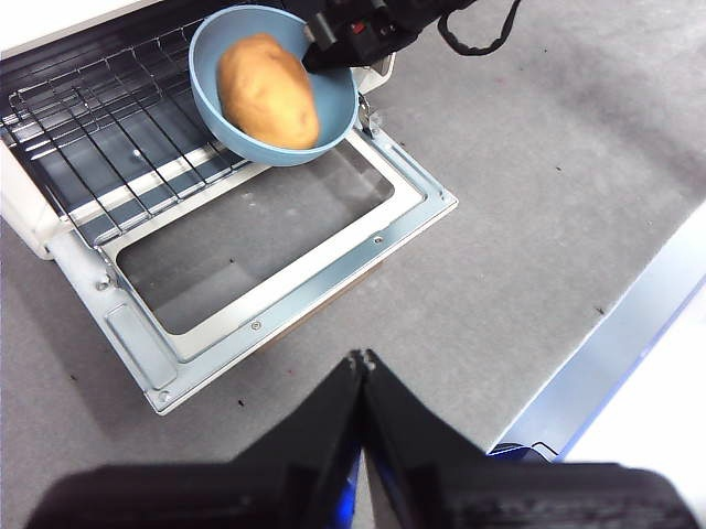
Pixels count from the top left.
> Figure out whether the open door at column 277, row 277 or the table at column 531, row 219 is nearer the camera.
That would be the open door.
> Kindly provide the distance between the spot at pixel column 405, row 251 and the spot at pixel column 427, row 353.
Roughly 3.9 in.
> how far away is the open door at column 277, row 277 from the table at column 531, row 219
My estimate is 10.3 in.
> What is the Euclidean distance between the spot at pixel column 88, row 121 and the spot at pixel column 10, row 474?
Approximately 11.0 in.
